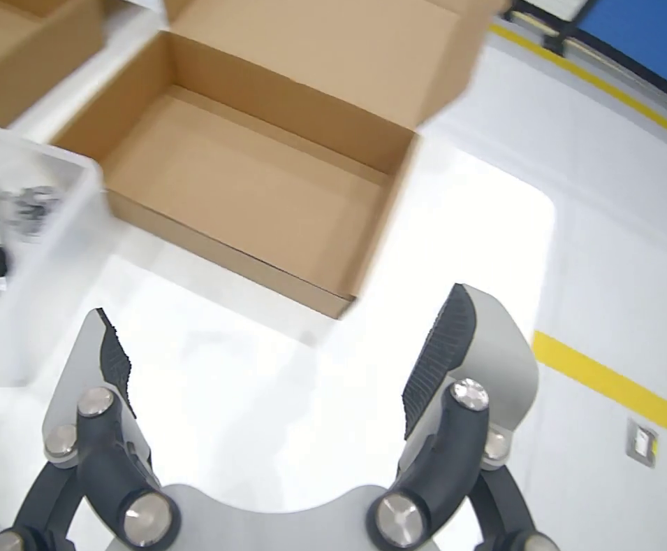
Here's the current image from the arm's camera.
What's the distance from my viewpoint to the surface at 261,93?
Answer:
~38.3 centimeters
What's the z-distance of the surface at 501,221 from the camera?
Answer:
~42.4 centimeters
please estimate depth for the surface at 598,428
Answer:
~98.4 centimeters
